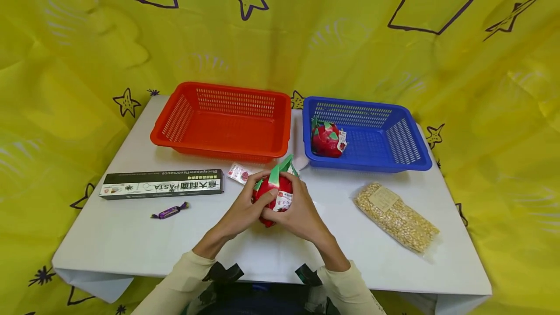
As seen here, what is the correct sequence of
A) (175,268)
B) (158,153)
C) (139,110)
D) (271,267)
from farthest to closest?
(139,110)
(158,153)
(271,267)
(175,268)

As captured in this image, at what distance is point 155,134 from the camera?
519mm

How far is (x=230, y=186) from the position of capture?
1.881 feet

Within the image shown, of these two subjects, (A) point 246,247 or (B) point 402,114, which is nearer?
(A) point 246,247

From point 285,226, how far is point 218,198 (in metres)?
0.243

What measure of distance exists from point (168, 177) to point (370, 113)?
0.665 meters

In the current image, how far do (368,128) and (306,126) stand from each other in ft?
0.905

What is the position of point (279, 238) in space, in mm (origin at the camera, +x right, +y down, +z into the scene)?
(8, 216, 498)

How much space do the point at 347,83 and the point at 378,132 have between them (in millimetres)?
223

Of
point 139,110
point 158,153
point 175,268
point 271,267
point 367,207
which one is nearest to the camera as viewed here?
point 175,268

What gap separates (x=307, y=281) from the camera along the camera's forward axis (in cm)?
38.5

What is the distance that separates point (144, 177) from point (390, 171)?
2.294ft

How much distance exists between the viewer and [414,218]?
1.731 feet

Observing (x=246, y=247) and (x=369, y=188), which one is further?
(x=369, y=188)

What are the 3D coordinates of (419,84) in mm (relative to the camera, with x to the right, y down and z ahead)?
(437, -250, 632)

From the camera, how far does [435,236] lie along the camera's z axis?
20.55 inches

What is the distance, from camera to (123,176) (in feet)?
1.707

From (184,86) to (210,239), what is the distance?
50.5cm

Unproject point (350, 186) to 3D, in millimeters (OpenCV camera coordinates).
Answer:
(216, 91, 601)

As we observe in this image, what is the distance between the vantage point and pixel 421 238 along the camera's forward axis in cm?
50.8

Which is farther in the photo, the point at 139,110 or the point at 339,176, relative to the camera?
the point at 139,110

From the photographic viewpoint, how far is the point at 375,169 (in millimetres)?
643

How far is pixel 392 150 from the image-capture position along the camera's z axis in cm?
67.1
